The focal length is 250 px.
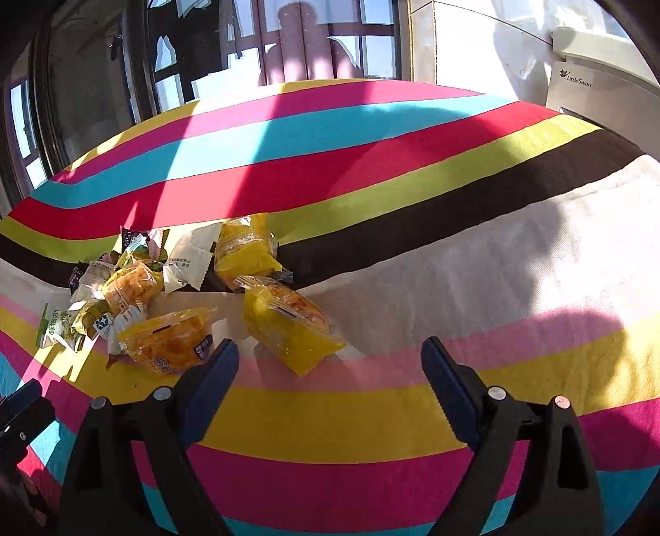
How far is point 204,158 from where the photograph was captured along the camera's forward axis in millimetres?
267

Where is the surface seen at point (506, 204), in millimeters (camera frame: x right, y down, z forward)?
(100, -39, 115)

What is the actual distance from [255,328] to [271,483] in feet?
0.300

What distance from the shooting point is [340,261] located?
0.182 meters

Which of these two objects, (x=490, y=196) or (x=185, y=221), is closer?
(x=490, y=196)

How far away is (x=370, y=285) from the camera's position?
157mm

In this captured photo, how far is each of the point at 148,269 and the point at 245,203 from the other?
0.403 feet

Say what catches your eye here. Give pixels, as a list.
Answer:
- white machine (594, 70)

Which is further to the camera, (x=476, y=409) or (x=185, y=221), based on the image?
(x=185, y=221)

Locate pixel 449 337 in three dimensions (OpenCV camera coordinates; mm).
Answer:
(64, 34, 123)

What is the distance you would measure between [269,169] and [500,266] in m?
0.240

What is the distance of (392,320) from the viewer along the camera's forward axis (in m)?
0.147

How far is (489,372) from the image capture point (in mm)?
107

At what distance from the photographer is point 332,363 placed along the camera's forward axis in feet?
0.494

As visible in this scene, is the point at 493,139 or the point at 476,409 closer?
the point at 476,409

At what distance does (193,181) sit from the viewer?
0.265m

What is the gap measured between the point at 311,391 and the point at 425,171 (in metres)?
0.178

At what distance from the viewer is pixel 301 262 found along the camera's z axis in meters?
0.203
